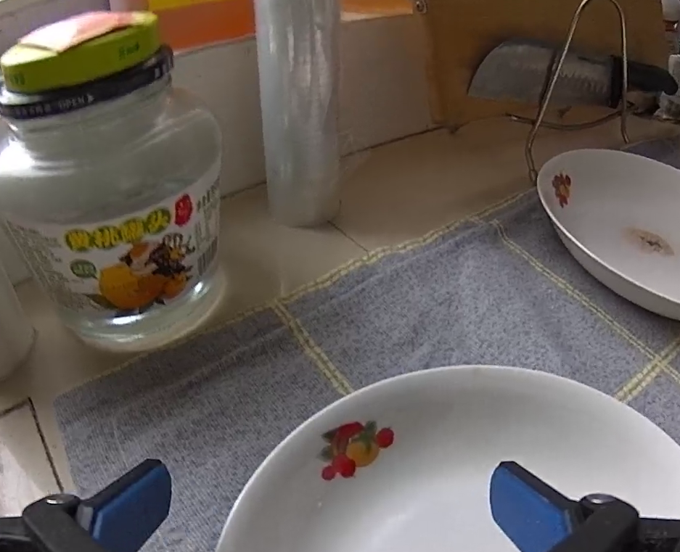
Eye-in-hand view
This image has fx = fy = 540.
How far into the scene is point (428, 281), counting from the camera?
28.9 cm.
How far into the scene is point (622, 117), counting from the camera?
43.0 cm.
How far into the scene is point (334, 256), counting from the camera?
31.7 cm.
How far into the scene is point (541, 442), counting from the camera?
19.1 cm.
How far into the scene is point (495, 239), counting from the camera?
32.5 cm.
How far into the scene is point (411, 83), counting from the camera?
42.1 cm.
